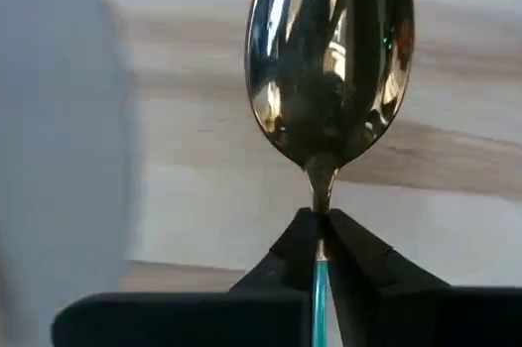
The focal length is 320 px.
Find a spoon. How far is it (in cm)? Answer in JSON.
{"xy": [330, 36], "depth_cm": 8.9}
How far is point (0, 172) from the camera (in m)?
0.14
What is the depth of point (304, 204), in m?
0.14
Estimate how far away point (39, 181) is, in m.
0.14
